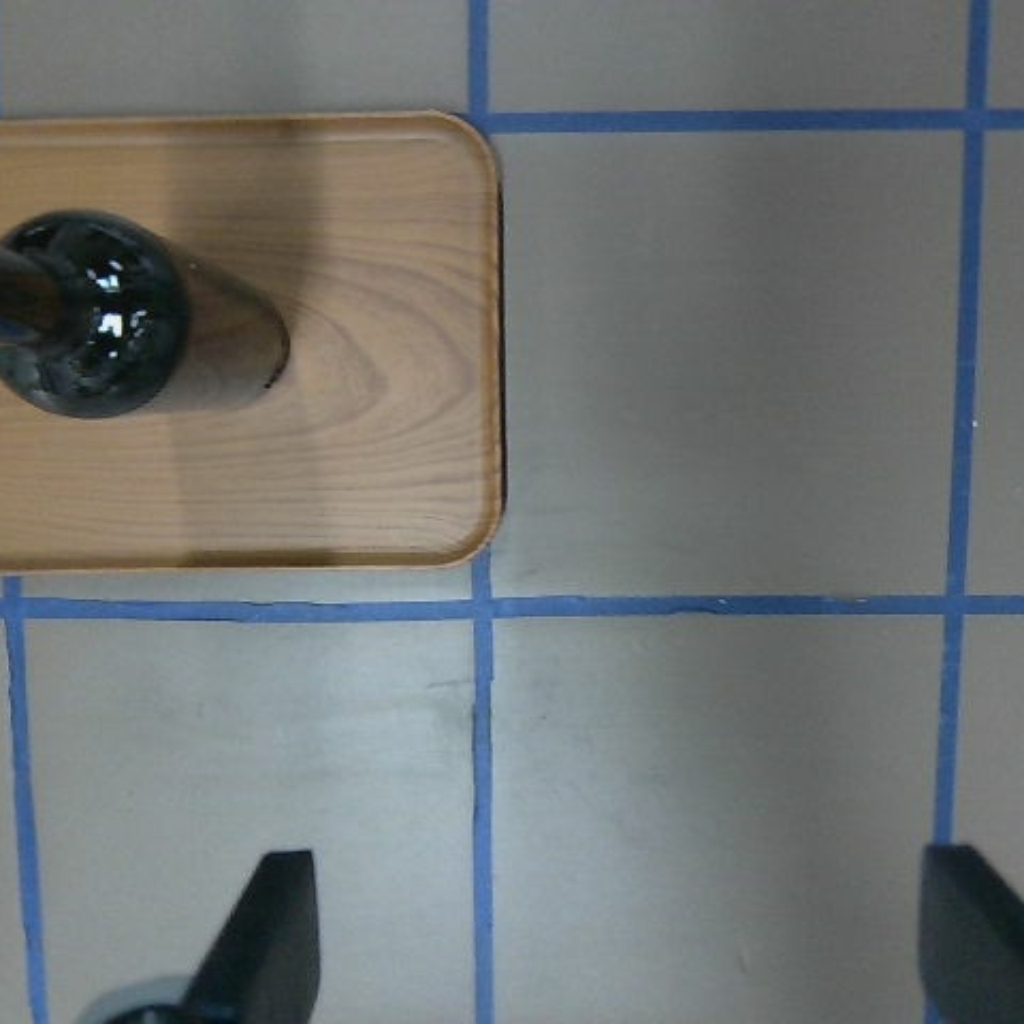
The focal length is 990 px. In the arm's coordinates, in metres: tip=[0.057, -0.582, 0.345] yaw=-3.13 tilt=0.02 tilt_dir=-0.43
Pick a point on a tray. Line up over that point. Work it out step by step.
Tray: pixel (361, 218)
Where the gripper would land: (570, 560)
Gap right in the image: about -0.102 m
Gap up in the image: about 0.172 m
Image right, in the arm's axes = (cos(yaw), sin(yaw)) = (cos(-3.13), sin(-3.13)) = (-1.000, -0.012)
Image up, in the arm's axes = (-sin(yaw), cos(yaw)) = (0.012, -1.000)
Move = gap right * image right + gap up * image up = -0.102 * (-1.000, -0.012) + 0.172 * (0.012, -1.000) = (0.104, -0.171) m
New position = tip + move = (0.057, -0.582) + (0.104, -0.171) = (0.161, -0.753) m
Distance to move = sqrt(0.104^2 + (-0.171)^2) = 0.200 m
Lined up before moving (within 0.02 m)? 0.200 >= 0.02, so no
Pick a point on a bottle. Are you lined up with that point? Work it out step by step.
Bottle: pixel (90, 314)
Where the gripper would land: (570, 560)
Gap right in the image: about -0.149 m
Gap up in the image: about 0.107 m
Image right, in the arm's axes = (cos(yaw), sin(yaw)) = (cos(-3.13), sin(-3.13)) = (-1.000, -0.012)
Image up, in the arm's axes = (-sin(yaw), cos(yaw)) = (0.012, -1.000)
Move = gap right * image right + gap up * image up = -0.149 * (-1.000, -0.012) + 0.107 * (0.012, -1.000) = (0.150, -0.105) m
New position = tip + move = (0.057, -0.582) + (0.150, -0.105) = (0.207, -0.687) m
Distance to move = sqrt(0.150^2 + (-0.105)^2) = 0.183 m
Lined up (within 0.02 m)? 0.183 >= 0.02, so no
